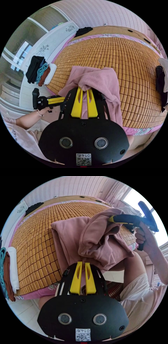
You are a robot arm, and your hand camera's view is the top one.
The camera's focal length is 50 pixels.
- is the spot at (83, 57) nearer to camera compared to the spot at (51, 87)
Answer yes or no.
= Yes.
- How far away from the viewer does the spot at (123, 53) sit (mm)? Leave out the unit.
= 278
- Give me the depth of the spot at (77, 46). In mm, please. Leave out the unit.
= 594
- Which of these two is further from the camera: the spot at (70, 53), the spot at (118, 63)?
= spot at (70, 53)
